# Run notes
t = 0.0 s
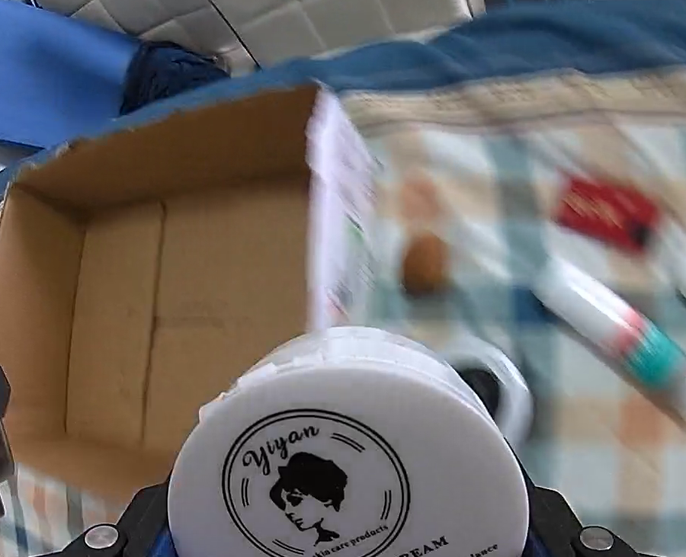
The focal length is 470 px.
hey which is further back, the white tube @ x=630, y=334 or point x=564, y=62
It would be point x=564, y=62.
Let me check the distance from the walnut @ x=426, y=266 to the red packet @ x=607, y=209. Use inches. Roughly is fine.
Close to 5 inches.
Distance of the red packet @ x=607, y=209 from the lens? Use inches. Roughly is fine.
Estimated at 10 inches.
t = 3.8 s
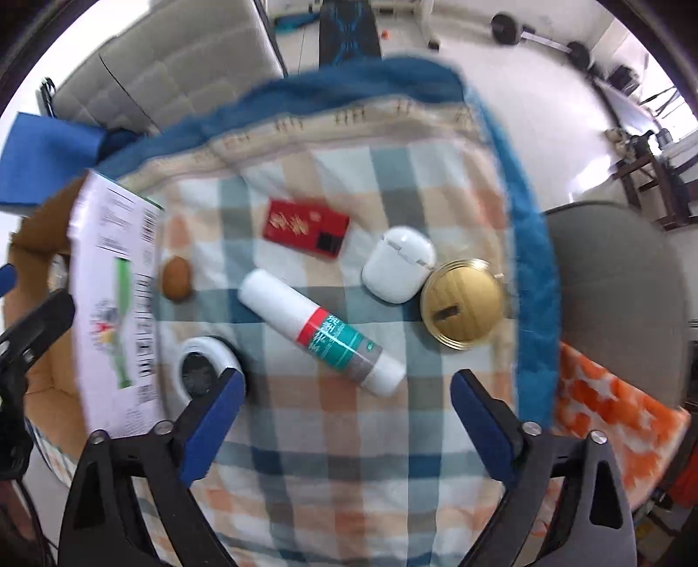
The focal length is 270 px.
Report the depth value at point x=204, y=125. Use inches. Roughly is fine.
Depth: 8 inches.
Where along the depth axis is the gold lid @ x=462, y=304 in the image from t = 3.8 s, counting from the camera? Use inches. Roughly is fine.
I'd estimate 7 inches.
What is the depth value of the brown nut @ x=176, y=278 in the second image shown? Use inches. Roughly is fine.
8 inches or so.
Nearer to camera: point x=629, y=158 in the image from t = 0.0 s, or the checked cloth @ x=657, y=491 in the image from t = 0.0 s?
Closer: the checked cloth @ x=657, y=491 in the image from t = 0.0 s
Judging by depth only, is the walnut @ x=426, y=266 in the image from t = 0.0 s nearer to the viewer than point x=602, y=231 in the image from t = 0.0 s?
No
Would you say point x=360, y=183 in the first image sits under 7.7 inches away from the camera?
No
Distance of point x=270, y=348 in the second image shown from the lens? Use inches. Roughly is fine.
Around 8 inches.
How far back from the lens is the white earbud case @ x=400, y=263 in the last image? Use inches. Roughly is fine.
7 inches from the camera.
